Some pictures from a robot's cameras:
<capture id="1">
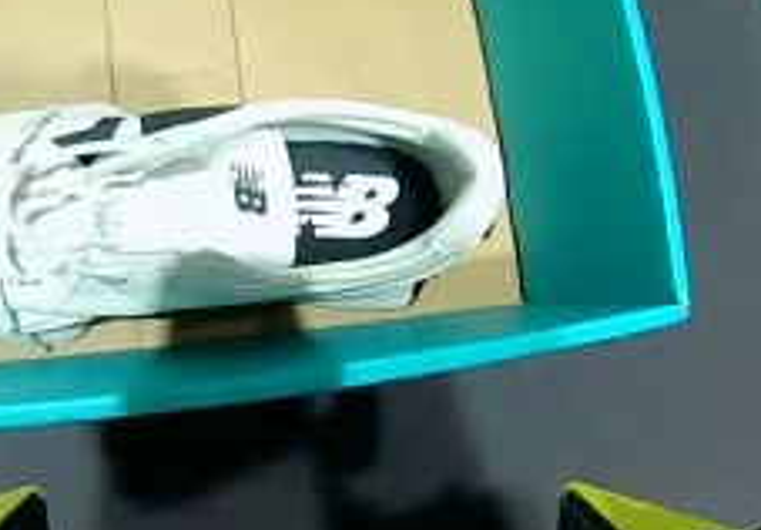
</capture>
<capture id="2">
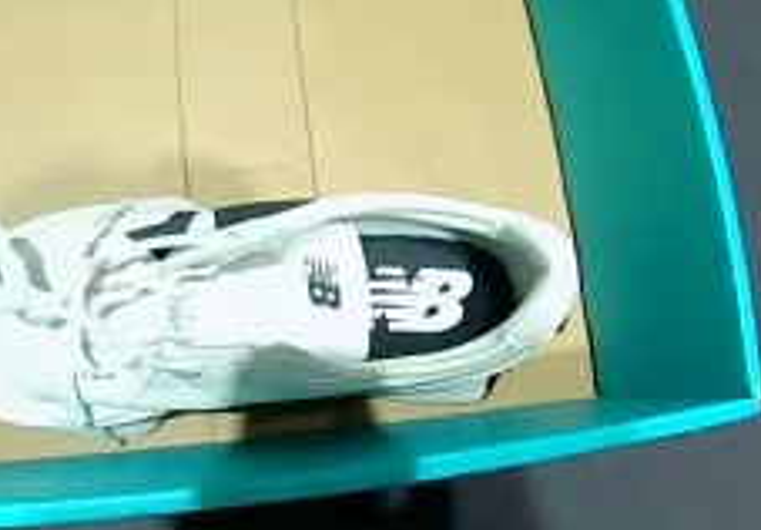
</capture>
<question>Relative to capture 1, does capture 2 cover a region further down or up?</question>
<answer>up</answer>
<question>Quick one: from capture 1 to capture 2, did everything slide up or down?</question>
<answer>down</answer>
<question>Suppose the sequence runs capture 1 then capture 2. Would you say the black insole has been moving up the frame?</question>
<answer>no</answer>
